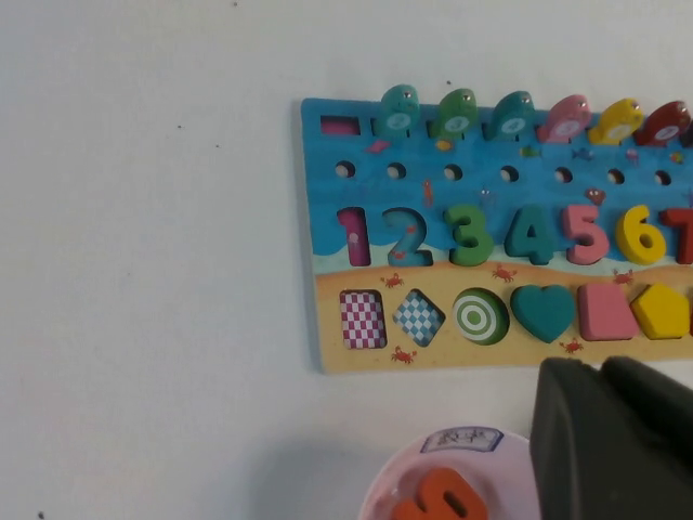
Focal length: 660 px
Prompt: Straight-line distance, the pink bowl at [434, 482] to the board at [325, 233]? Give it in inches.
Response: 5.9

Prompt: What's the front-to-back distance from the pink bowl at [434, 482] to the board at [325, 233], relative to the camera? Give it in inches.
Response: 2.4

Prompt: Could you estimate how far pixel [405, 341] is from the camera? Give it in inches.
Response: 14.4

Prompt: Which is nearer in depth, pixel [353, 153] or pixel [636, 407]?
Response: pixel [636, 407]

